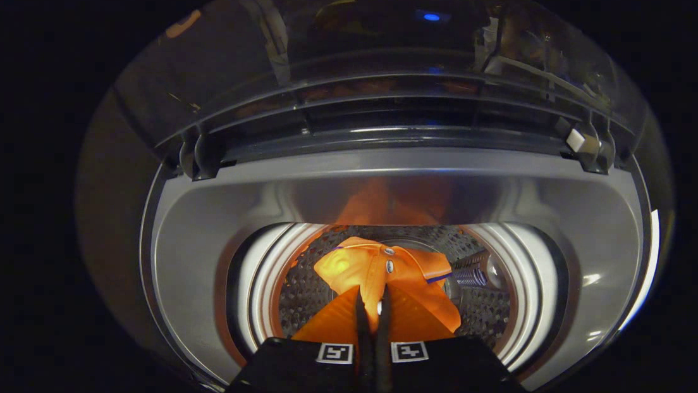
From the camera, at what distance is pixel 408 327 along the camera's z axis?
3.09 inches

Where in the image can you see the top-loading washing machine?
[216,224]

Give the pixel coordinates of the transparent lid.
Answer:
[368, 40]

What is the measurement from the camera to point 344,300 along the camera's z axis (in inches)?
4.65

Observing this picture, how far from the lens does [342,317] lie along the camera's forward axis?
0.096 m

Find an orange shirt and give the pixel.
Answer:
(384, 274)

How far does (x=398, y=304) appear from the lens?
0.108 meters
